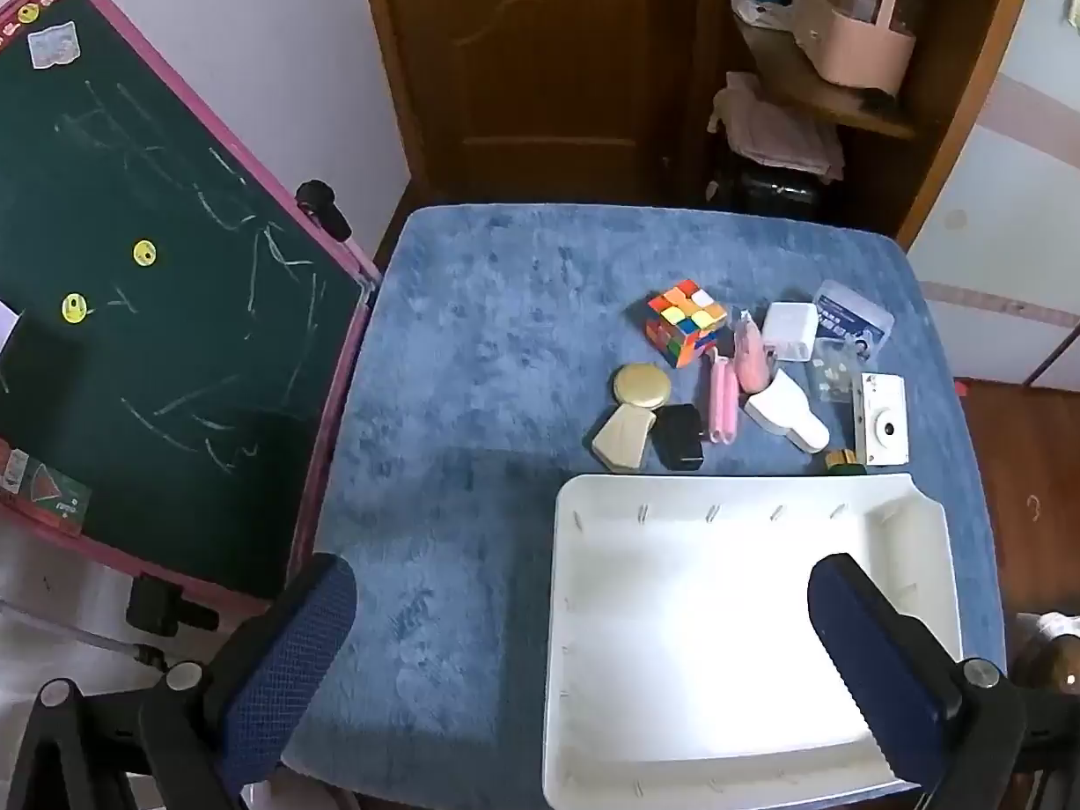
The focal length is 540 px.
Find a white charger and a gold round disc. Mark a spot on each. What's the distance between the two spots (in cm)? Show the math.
White charger: at (789, 333), depth ≈ 50.0 cm
Gold round disc: at (642, 386), depth ≈ 49.4 cm
Difference in the image plane ≈ 15.8 cm
Depth difference = 50.0 - 49.4 = 0.6 cm
Straight-line distance = sqrt(difference in the image plane^2 + depth difference^2) = sqrt(15.8^2 + 0.6^2) = 15.8 cm
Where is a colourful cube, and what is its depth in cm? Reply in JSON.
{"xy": [686, 322], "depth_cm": 48.2}
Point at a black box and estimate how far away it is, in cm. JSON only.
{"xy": [679, 437], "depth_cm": 46.2}
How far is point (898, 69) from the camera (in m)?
0.707
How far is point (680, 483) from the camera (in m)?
0.380
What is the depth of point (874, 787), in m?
0.259
